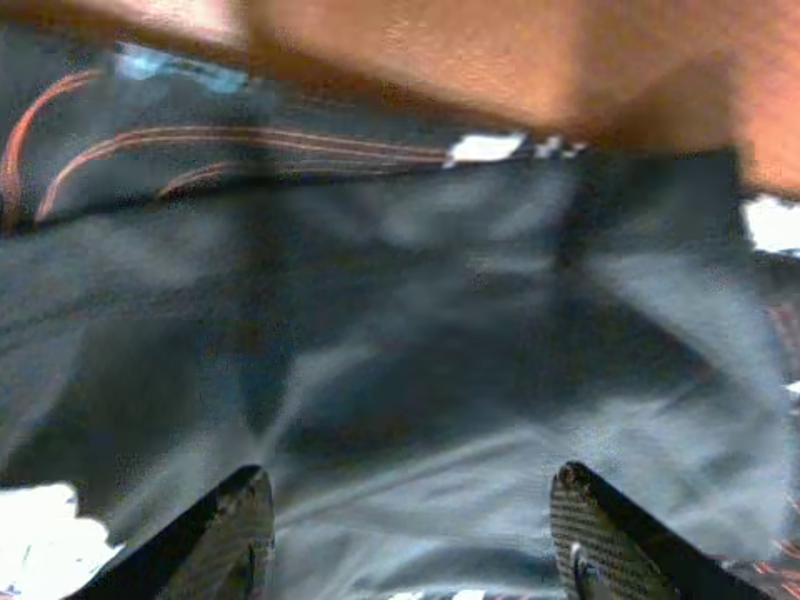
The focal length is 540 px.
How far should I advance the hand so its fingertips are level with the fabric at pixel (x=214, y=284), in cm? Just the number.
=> 3.2
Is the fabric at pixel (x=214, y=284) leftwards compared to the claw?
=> Yep.
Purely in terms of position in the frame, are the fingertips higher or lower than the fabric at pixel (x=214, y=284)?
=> Lower.
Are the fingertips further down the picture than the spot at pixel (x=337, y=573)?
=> Nope.
